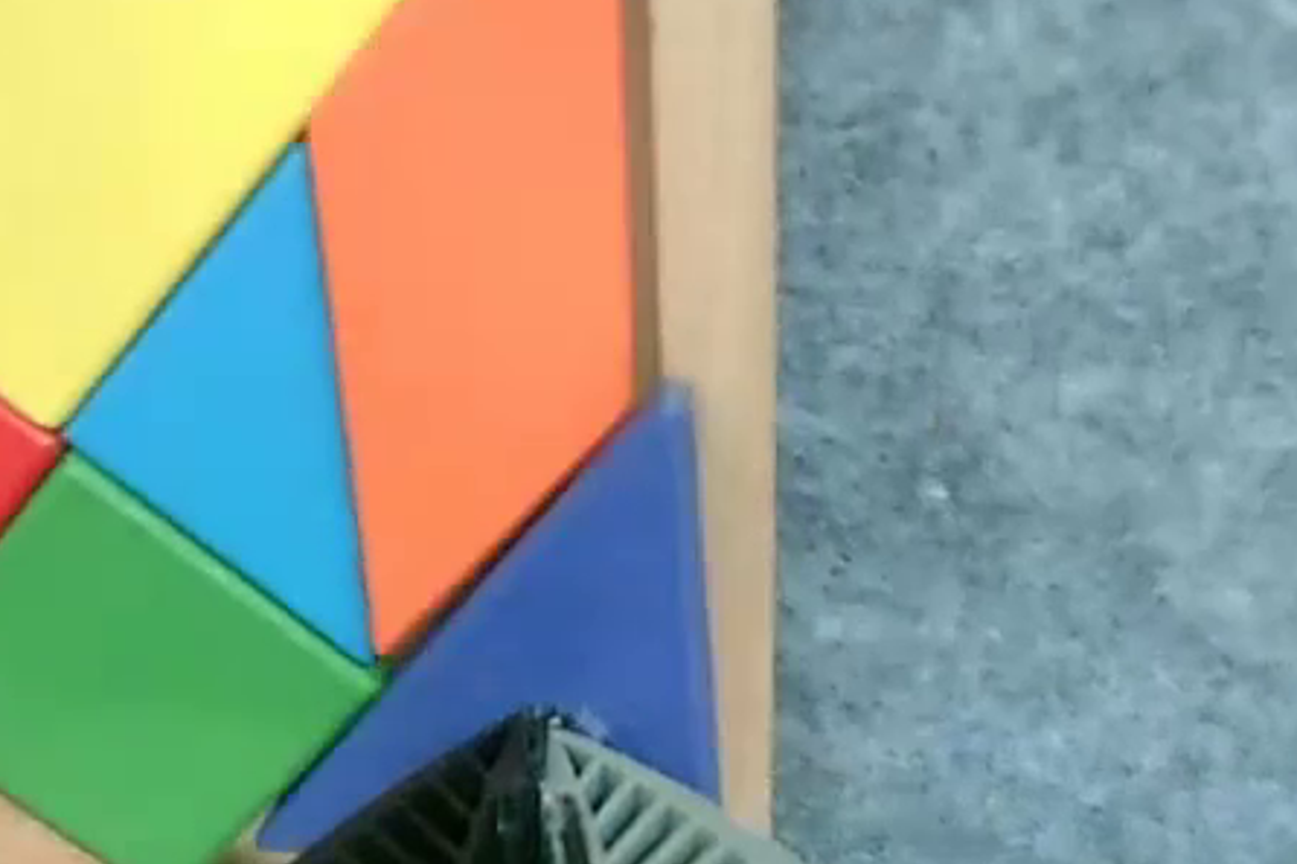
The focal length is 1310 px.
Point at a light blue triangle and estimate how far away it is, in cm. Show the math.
Location: (234, 434)
Endpoints: (71, 439), (339, 403)
Size in pixels = √((339 − 71)² + (439 − 403)²) = 270 px
Physical size ≈ 2.3 cm
Depth = focal length × physical size ÷ size in pixels = 1310 × 2.3 ÷ 270 = 11.2 cm
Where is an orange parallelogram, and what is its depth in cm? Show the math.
Location: (484, 245)
Endpoints: (325, 262), (636, 253)
Size in pixels = √((636 − 325)² + (262 − 253)²) = 311 px
Physical size ≈ 2.6 cm
Depth = focal length × physical size ÷ size in pixels = 1310 × 2.6 ÷ 311 = 11.0 cm
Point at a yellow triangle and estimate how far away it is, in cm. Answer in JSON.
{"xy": [62, 68], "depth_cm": 10.2}
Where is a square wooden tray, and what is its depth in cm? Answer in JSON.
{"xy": [708, 126], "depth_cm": 10.4}
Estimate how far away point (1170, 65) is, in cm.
10.9
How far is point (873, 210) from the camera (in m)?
0.114
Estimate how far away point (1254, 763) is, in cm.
13.6
